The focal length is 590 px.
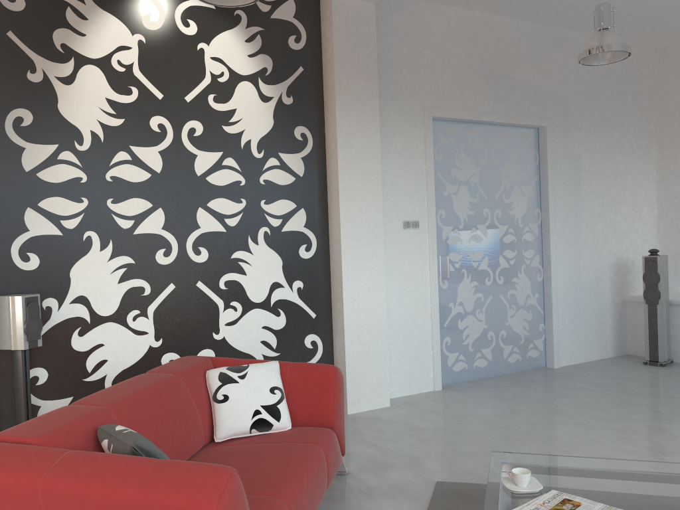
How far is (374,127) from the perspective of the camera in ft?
15.7

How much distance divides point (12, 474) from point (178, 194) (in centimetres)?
268

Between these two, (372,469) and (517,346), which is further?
(517,346)

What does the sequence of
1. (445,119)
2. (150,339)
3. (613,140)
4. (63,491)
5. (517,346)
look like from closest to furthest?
(63,491) < (150,339) < (445,119) < (517,346) < (613,140)

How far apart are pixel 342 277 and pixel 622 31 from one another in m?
4.25

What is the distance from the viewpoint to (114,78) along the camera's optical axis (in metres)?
4.04

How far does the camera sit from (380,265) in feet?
15.8

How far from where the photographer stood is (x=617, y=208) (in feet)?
21.4

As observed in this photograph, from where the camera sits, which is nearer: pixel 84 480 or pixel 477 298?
pixel 84 480

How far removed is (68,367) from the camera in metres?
3.90

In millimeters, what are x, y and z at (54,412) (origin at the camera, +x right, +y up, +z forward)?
(-1107, -611, 2280)

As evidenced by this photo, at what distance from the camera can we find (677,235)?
6.65 meters

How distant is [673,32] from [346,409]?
534 centimetres

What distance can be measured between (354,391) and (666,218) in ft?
14.5

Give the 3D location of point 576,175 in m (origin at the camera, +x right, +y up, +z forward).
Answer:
(2.49, 0.84, 6.20)

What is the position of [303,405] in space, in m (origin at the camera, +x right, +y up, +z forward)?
(-0.19, -0.81, 3.17)

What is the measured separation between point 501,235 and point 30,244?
13.5ft

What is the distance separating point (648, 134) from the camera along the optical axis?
6.78 m

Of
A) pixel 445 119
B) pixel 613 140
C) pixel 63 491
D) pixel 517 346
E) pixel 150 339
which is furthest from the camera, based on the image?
pixel 613 140

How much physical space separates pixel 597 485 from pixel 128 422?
1.97 meters

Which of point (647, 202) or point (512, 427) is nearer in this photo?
point (512, 427)

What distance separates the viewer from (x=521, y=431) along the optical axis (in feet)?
13.4

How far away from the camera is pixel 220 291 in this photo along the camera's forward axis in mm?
4382
